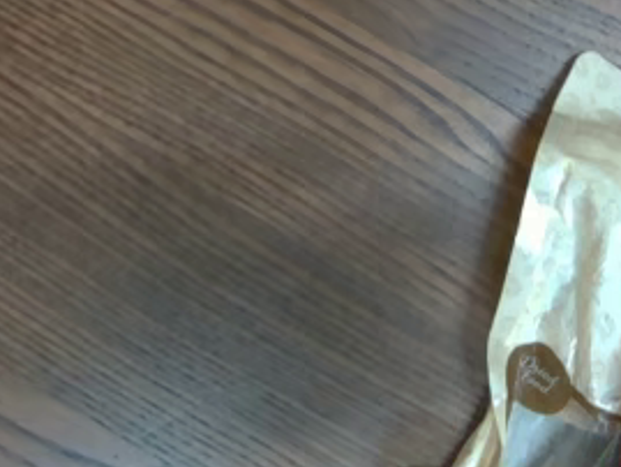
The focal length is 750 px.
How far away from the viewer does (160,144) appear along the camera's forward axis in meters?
0.253

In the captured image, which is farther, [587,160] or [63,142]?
[63,142]

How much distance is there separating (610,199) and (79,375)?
0.603 feet

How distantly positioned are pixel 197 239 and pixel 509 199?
0.342 ft

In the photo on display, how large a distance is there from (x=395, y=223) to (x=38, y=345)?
0.424 ft

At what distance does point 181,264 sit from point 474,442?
0.115 m

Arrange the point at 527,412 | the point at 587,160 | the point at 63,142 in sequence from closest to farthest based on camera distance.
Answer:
the point at 587,160, the point at 527,412, the point at 63,142

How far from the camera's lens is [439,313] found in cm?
24.9

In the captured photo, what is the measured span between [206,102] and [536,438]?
0.152 m

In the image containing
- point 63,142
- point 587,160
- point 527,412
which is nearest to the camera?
point 587,160

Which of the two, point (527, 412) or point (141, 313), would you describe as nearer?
point (527, 412)

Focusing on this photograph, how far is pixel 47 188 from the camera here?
0.851ft

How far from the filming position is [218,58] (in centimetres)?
24.7

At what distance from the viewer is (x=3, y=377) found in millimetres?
270

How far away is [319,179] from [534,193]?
0.071 m

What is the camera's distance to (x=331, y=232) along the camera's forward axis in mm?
250

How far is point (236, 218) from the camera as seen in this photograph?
9.97 inches

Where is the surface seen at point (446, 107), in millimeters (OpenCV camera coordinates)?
(45, -41, 241)

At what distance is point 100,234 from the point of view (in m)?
0.259

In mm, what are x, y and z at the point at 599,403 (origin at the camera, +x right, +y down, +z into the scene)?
(86, 51, 218)

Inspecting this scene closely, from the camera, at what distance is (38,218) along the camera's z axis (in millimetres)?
261

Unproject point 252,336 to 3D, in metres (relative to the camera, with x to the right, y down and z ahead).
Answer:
(-0.019, 0.035, 0.258)
